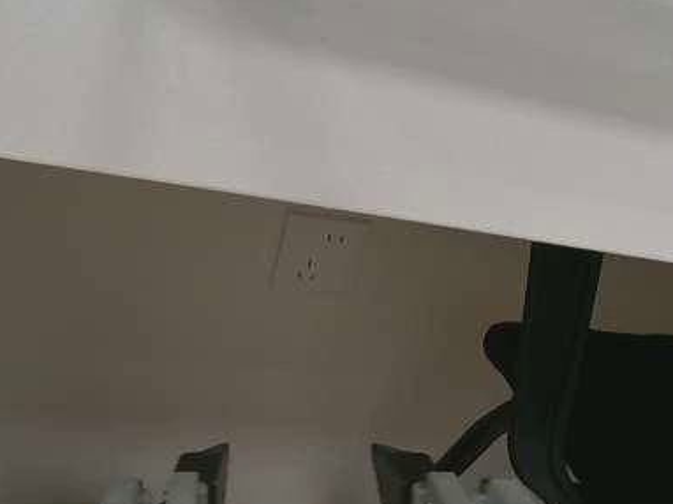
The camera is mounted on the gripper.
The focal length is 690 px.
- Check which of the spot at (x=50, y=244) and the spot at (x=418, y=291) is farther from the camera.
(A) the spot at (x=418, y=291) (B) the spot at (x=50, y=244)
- A
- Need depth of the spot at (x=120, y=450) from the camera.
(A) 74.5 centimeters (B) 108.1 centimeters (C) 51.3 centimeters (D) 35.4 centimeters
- A
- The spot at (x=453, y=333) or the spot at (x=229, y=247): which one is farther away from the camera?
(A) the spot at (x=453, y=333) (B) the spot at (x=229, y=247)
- A
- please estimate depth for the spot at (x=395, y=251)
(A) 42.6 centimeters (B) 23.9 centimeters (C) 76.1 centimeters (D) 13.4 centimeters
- C
